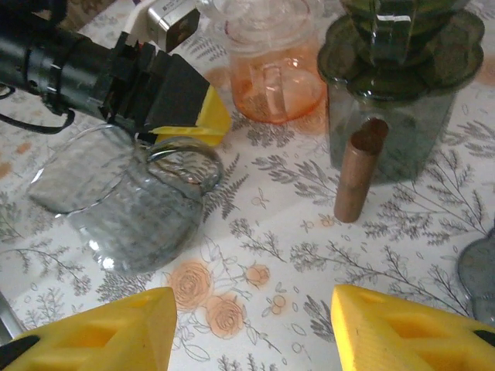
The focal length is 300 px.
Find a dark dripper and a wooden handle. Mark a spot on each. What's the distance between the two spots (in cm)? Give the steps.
Dark dripper: pixel (398, 86), depth ≈ 16.8 cm
Wooden handle: pixel (357, 174), depth ≈ 17.3 cm
Offset in the image plane ≈ 5.4 cm
Depth offset = 17.3 - 16.8 = 0.5 cm
Total distance = √(offset in the image plane² + depth offset²) = √(5.4² + 0.5²) = 5.4 cm
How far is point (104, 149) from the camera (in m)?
0.20
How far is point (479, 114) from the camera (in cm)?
26.0
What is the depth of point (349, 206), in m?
0.20
